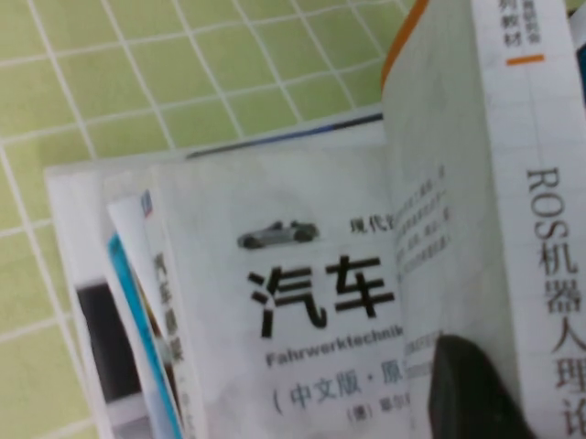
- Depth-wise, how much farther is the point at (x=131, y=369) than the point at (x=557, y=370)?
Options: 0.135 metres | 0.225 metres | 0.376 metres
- 0.135 metres
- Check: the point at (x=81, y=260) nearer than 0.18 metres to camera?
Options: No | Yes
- No
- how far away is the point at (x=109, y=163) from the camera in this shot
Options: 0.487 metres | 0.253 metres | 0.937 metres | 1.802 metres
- 0.253 metres
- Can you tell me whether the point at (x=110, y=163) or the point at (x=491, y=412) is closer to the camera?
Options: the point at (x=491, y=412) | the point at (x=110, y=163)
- the point at (x=491, y=412)
